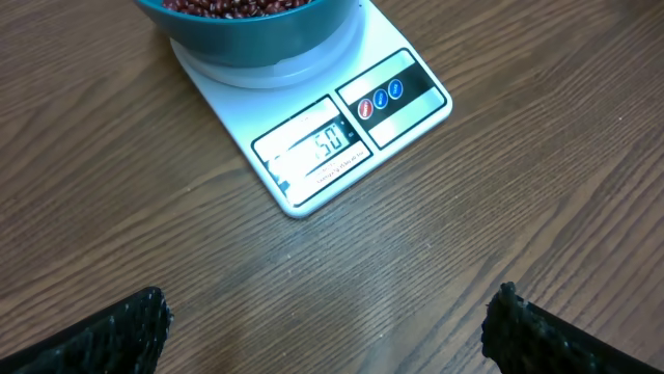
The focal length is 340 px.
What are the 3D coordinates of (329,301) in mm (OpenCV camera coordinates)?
(-3, 76, 225)

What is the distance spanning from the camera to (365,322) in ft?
0.729

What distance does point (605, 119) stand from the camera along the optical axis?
0.273 meters

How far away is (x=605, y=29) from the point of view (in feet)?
0.981

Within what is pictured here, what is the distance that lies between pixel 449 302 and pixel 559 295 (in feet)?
0.258

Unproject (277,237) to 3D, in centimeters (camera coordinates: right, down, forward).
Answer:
(-3.9, 3.4, 23.5)

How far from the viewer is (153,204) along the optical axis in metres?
0.239

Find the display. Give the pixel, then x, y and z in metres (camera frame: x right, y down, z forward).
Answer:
[323, 147], at (-0.007, -0.029, 0.238)

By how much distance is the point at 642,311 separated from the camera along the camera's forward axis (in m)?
0.231

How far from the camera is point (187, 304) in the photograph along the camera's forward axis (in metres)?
0.221

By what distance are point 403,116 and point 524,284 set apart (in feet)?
0.478

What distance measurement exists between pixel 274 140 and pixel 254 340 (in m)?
0.133

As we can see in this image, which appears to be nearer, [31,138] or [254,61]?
[254,61]

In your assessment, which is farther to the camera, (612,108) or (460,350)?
(612,108)

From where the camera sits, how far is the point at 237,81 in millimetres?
236

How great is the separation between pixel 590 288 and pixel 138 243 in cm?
31.7

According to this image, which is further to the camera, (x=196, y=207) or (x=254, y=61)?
(x=196, y=207)

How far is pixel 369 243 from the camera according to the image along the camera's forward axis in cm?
23.7
